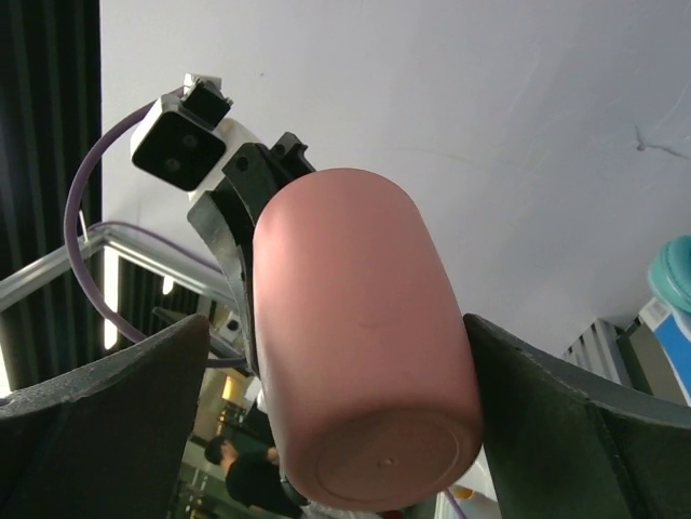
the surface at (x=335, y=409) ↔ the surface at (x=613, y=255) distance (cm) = 67
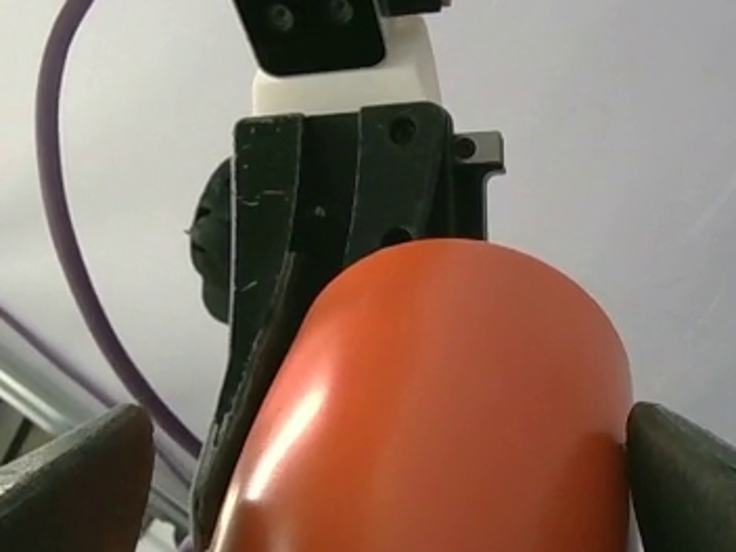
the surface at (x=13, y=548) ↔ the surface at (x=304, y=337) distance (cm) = 8
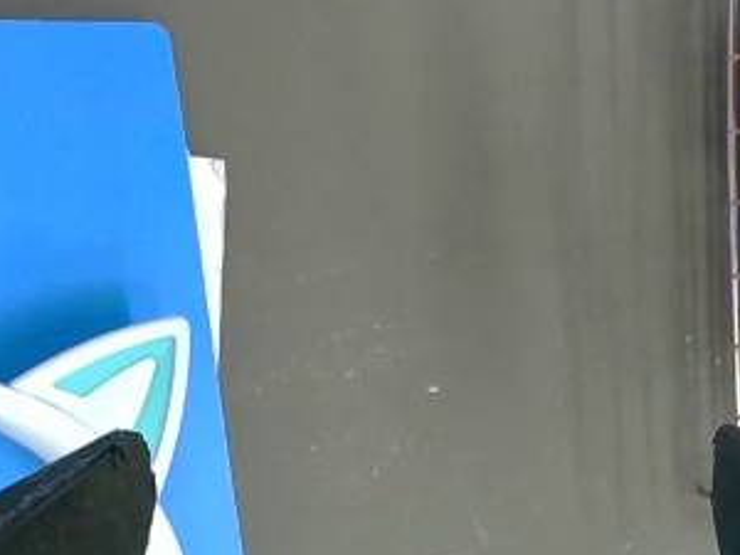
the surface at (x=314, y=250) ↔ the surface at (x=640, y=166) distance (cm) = 15
